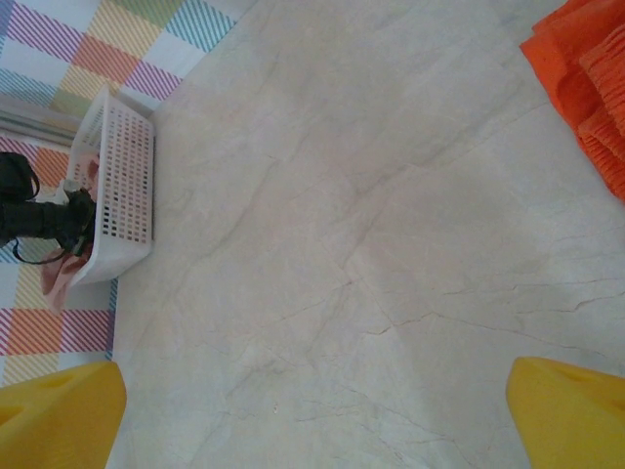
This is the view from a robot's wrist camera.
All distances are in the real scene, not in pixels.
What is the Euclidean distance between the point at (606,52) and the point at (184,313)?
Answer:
roughly 21.3 inches
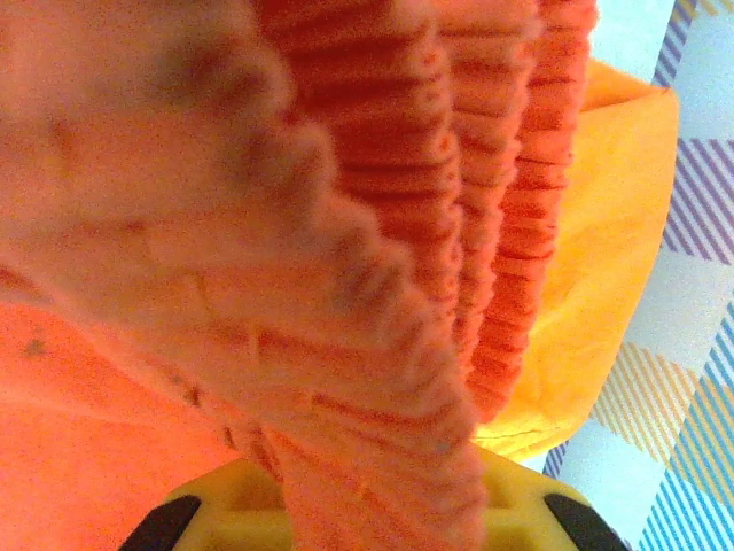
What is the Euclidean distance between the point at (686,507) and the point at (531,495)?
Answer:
roughly 16.2 inches
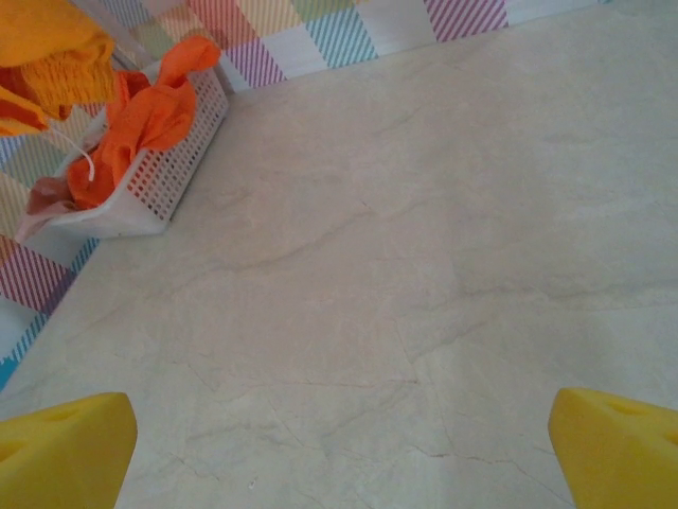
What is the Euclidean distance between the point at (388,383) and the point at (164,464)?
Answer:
roughly 9.3 inches
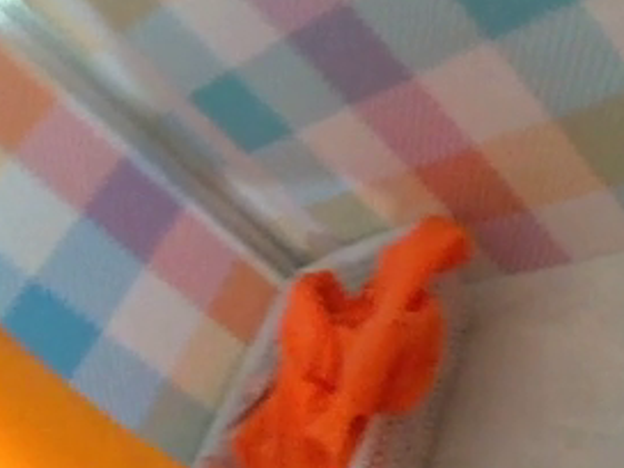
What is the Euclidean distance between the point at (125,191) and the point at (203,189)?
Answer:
roughly 3.5 inches
